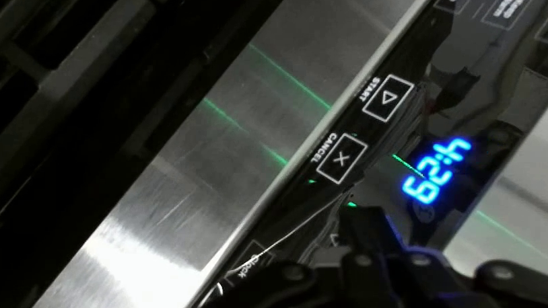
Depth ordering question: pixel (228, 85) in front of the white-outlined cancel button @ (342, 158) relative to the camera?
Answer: no
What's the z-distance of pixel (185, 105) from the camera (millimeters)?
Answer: 328 millimeters
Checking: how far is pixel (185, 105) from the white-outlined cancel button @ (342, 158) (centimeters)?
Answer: 16.5 centimeters
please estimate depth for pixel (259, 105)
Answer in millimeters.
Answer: 214 millimeters
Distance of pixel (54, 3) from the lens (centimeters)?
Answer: 25.7 centimeters
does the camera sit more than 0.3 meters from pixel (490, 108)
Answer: no
